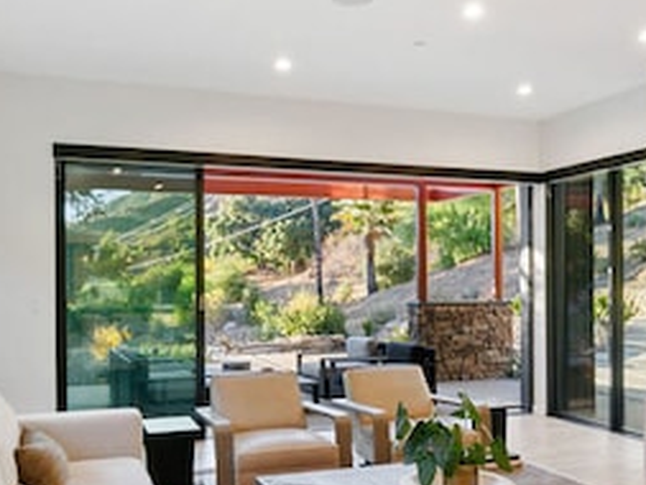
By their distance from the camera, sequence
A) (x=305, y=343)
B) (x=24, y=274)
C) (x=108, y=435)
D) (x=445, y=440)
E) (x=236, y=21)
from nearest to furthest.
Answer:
(x=445, y=440) → (x=108, y=435) → (x=236, y=21) → (x=24, y=274) → (x=305, y=343)

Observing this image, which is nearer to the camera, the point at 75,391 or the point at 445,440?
the point at 445,440

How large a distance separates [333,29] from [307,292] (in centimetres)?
930

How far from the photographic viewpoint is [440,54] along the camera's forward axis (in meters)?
5.29

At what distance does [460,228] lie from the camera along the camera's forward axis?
514 inches

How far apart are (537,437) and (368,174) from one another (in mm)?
2724

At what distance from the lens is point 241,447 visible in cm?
406

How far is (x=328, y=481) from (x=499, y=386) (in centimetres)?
727

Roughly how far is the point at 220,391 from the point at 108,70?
266 centimetres

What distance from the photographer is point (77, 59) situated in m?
5.32

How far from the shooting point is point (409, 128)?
6800 mm

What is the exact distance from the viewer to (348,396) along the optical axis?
485cm

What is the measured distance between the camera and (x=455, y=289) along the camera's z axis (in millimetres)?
12917

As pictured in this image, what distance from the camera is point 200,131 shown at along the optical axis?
607 cm

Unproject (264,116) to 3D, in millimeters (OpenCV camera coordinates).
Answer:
(-501, -1049, 6276)

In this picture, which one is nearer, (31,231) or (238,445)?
(238,445)

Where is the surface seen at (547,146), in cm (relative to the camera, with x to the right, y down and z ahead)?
(217, -90, 721)

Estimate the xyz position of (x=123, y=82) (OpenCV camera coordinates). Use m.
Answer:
(-1.58, -1.24, 5.88)

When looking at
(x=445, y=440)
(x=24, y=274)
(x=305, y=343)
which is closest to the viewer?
(x=445, y=440)

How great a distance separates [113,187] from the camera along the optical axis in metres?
5.93

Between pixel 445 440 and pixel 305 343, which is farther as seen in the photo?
pixel 305 343

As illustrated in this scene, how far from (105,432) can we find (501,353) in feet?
26.7

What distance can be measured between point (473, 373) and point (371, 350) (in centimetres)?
269
